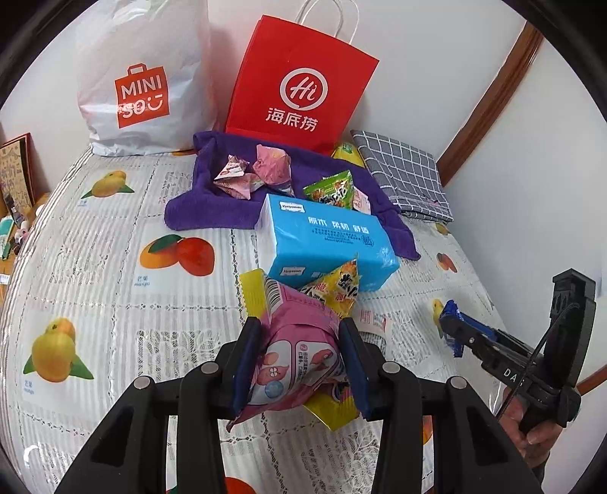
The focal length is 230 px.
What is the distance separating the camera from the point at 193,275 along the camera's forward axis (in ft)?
0.706

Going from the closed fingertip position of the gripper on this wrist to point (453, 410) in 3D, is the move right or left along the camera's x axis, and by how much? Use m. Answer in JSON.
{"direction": "right", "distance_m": 0.049}

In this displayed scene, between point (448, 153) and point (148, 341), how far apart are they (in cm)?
89.0

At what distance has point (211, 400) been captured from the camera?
0.062 m

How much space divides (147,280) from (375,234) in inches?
10.04

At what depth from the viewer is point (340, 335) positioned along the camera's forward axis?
108 millimetres

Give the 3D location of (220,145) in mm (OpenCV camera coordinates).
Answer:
(-135, -204, 350)

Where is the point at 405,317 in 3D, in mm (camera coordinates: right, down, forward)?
(143, 72, 287)

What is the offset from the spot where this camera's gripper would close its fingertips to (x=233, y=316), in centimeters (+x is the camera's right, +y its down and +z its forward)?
(-6.0, 1.4, 7.6)

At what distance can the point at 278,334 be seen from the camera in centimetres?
10.0

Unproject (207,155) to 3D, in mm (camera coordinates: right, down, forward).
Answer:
(-127, -148, 280)

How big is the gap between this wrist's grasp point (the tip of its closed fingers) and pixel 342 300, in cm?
9.6

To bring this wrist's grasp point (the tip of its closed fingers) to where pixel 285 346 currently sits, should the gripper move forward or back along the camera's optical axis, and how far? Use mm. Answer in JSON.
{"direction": "back", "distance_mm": 35}

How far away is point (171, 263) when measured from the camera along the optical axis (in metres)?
0.212

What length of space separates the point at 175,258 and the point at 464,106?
0.837m

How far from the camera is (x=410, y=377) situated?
0.068m

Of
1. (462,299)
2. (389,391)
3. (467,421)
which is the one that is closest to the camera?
(467,421)

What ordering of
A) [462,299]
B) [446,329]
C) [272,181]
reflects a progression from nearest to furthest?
[446,329] < [272,181] < [462,299]

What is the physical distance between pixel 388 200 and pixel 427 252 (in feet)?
0.434

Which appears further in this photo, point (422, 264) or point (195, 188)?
point (422, 264)

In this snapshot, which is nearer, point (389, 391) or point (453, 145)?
point (389, 391)

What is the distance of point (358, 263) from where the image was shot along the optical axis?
237mm

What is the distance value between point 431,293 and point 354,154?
34.0 cm

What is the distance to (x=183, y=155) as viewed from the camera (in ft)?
1.089

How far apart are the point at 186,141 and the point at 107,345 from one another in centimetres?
33.7

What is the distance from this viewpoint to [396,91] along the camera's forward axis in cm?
43.0
